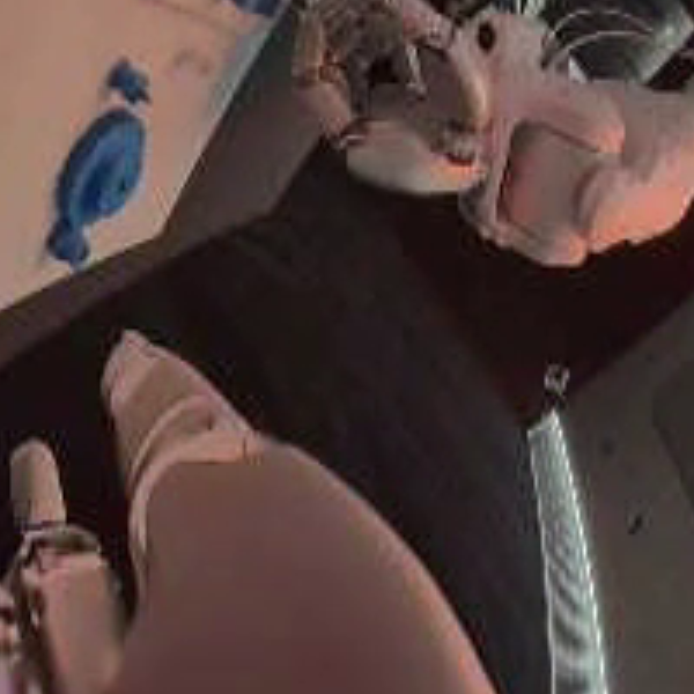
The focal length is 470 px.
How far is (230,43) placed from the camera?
306 millimetres

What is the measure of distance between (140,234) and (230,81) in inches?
4.97

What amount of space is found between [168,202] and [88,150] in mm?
173

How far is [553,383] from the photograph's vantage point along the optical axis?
111.75 inches

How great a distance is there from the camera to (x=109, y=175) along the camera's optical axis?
239 millimetres

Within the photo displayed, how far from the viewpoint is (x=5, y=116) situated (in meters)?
0.158

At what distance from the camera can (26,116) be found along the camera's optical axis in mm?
170

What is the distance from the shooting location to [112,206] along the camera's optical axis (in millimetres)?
252

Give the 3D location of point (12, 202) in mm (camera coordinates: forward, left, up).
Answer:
(192, 154, 68)

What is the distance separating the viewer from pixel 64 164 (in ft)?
0.712

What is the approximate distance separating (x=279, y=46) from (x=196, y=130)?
3.95 inches

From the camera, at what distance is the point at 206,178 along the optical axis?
44.5cm

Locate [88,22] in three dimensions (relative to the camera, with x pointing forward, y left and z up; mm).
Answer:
(174, 96, 121)

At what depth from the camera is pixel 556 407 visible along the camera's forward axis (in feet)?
9.502

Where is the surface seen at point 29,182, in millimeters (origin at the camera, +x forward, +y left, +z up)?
(197, 146, 76)
